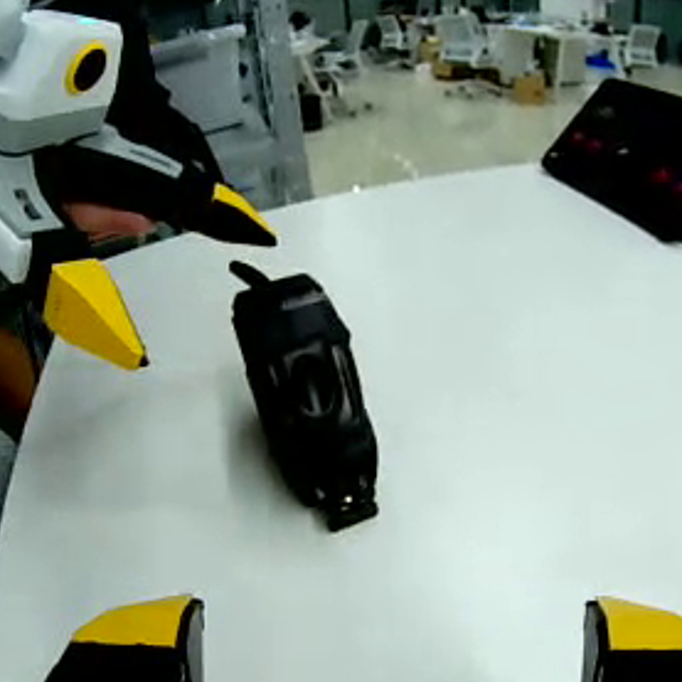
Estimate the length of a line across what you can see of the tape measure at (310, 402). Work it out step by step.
True span: about 11.5 cm
Edge pixels: (277, 278), (344, 528)
Apparent span = sqrt((344 - 277)^2 + (528 - 278)^2) = 259 px
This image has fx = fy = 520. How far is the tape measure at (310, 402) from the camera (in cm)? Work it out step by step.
Distance = focal length * true span / apparent span = 520 * 11.5 / 259 = 23.1 cm
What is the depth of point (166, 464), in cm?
25.9
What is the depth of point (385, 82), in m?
4.504
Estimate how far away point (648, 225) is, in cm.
42.4
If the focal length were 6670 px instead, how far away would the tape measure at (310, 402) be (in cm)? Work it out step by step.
Distance = focal length * true span / apparent span = 6670 * 11.5 / 259 = 296.2 cm
